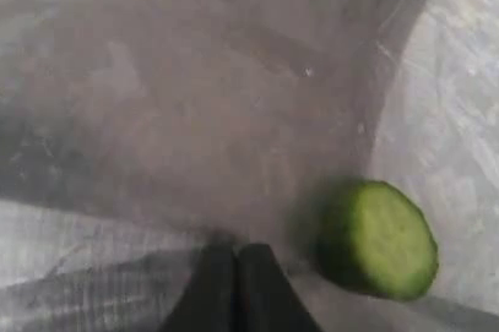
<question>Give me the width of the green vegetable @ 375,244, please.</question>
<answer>Approximately 2.3 cm.</answer>
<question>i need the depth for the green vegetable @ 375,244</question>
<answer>11.3 cm.</answer>
